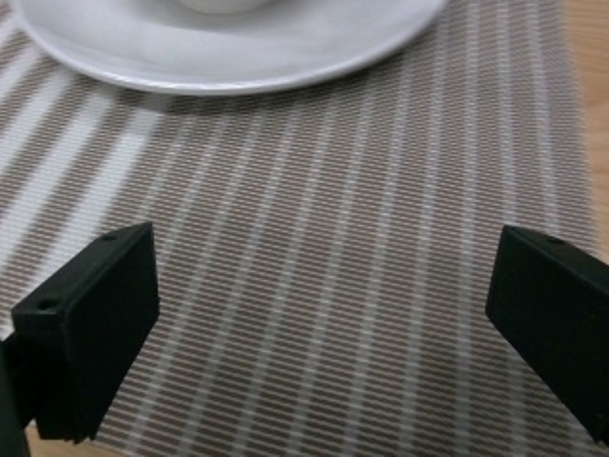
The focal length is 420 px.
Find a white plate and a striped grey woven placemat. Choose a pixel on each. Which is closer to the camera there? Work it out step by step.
White plate: at (151, 46), depth: about 17.5 cm
Striped grey woven placemat: at (328, 195), depth: about 13.7 cm
Comparison: 13.7 < 17.5
Closer to the camera: striped grey woven placemat
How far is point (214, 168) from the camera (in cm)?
14.5
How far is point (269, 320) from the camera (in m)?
0.115
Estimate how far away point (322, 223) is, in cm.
13.1
